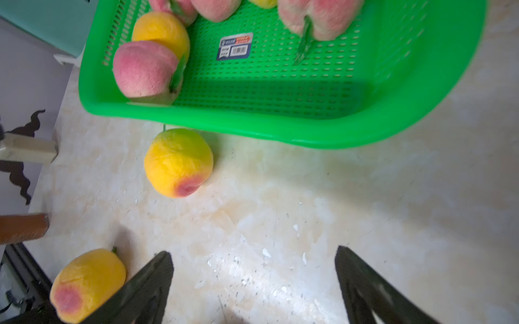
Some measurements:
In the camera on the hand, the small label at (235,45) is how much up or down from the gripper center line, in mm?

105 millimetres up in the tool frame.

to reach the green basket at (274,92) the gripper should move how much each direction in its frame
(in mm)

You'd move 23 millimetres to the right, 54 millimetres up and 171 millimetres forward.

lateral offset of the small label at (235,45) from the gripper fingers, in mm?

My estimate is 29 millimetres to the left.

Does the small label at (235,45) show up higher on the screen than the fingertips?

Yes.

